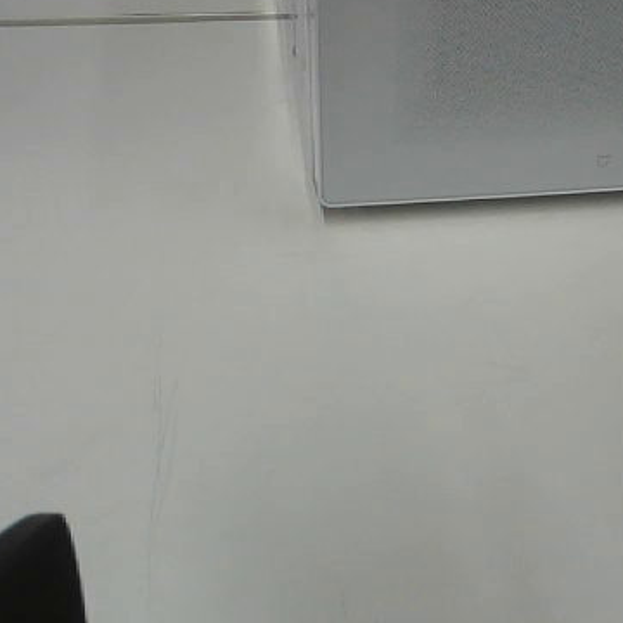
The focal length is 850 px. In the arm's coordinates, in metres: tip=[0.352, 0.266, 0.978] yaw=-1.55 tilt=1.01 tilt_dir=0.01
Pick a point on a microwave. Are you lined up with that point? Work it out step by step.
Microwave: at (443, 85)
Where the gripper would land, going straight down: below the picture
Offset right in the picture ≈ 0.033 m
Offset up in the picture ≈ 0.351 m
Picture right, in the arm's axes = (cos(yaw), sin(yaw)) = (cos(-1.55), sin(-1.55)) = (0.021, -1.000)
Picture up, in the arm's axes = (-sin(yaw), cos(yaw)) = (1.000, 0.021)
Move = offset right × picture right + offset up × picture up = 0.033 × (0.021, -1.000) + 0.351 × (1.000, 0.021) = (0.352, -0.026) m
Goal = tip + move = (0.352, 0.266) + (0.352, -0.026) = (0.704, 0.240) m
Distance to move = √(0.352² + (-0.026)²) = 0.353 m
Lined up (within 0.02 m)? 0.353 ≥ 0.02, so no
